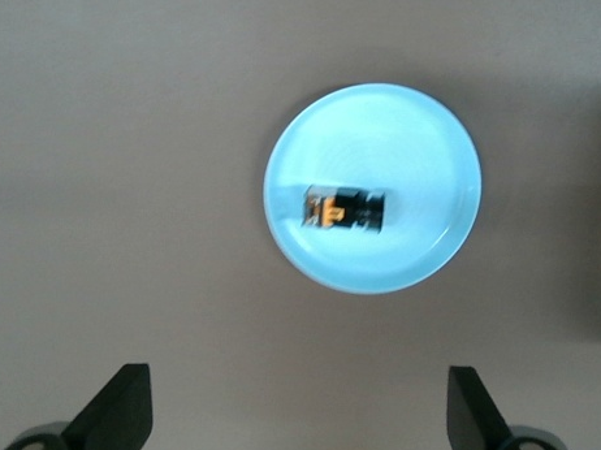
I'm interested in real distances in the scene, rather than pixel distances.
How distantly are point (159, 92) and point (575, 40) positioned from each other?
35.4 centimetres

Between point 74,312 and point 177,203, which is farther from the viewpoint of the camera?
point 74,312

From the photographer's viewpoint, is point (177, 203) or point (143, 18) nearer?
point (143, 18)

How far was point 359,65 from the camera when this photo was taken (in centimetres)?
41.5

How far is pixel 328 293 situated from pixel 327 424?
0.150 m

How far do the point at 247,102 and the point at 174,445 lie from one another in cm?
36.3

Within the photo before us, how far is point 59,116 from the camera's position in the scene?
43.3cm

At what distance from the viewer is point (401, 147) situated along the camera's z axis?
43.3 centimetres

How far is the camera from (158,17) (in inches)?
15.98

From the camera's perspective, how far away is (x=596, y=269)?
47.2 centimetres

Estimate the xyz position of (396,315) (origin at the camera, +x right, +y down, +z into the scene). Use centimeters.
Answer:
(9.3, 8.8, 49.1)

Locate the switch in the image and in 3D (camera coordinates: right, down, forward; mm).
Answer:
(345,207), at (37, -15, 415)

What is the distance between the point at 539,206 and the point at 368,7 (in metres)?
0.236

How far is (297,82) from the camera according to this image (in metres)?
0.421

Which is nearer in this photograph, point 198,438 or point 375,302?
point 375,302

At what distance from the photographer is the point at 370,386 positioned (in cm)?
51.6

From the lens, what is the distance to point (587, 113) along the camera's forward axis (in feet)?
1.392

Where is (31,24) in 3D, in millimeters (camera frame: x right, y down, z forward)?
(-216, -162, 409)
